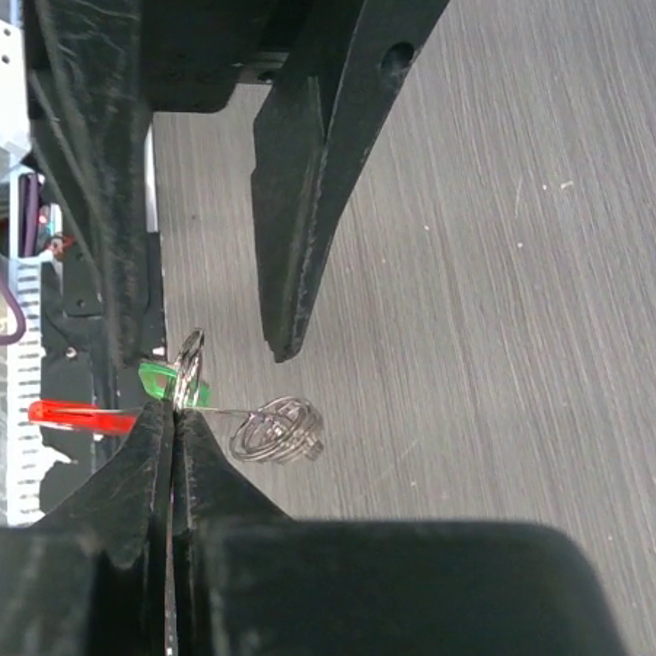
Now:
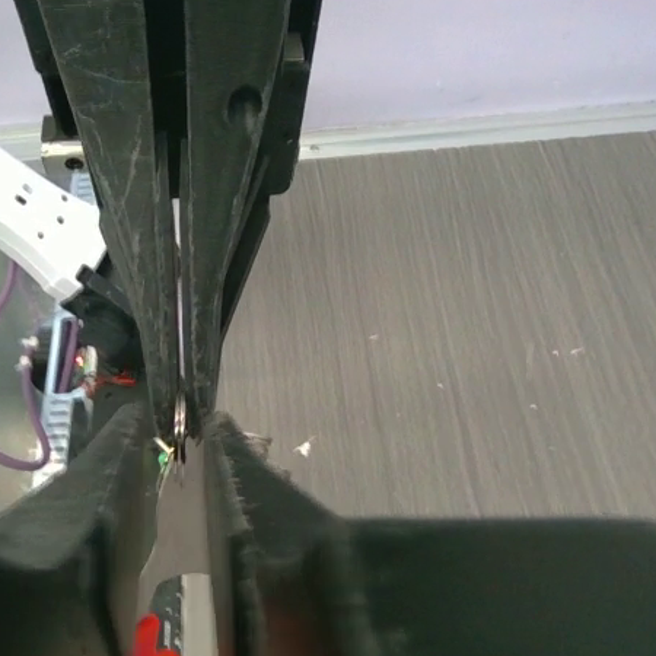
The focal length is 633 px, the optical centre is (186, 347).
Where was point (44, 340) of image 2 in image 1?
[1, 199]
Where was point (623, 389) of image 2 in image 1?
[610, 223]
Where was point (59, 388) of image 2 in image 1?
[24, 252]
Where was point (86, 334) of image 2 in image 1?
[47, 192]
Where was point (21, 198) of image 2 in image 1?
out of view
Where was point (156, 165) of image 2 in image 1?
moved
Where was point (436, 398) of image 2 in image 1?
[422, 241]
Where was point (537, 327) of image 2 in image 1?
[527, 160]
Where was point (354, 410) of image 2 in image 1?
[339, 258]
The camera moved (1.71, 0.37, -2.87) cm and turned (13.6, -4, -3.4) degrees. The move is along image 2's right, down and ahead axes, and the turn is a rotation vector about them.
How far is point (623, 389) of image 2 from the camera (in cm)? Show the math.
In image 1: (610, 223)
Lens distortion: small
With the camera's turn undone = (610, 223) rotated by (-13.6, 4, 3.4) degrees = (673, 400)
Parallax in x = 673 - 623 = 50 px
Pixels from centre = 673 - 186 = 487 px
Depth = (focal length · move right - pixels from centre · move ahead) / parallax = (633 · 1.71 - 487 · (-2.87)) / 50 = (1082.43 - (-1397.69)) / 50 = 2480.12 / 50 = 49.6 cm
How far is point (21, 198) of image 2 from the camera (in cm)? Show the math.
In image 1: out of view, so can't triangulate
Depth by eye ≈ 42.9 cm
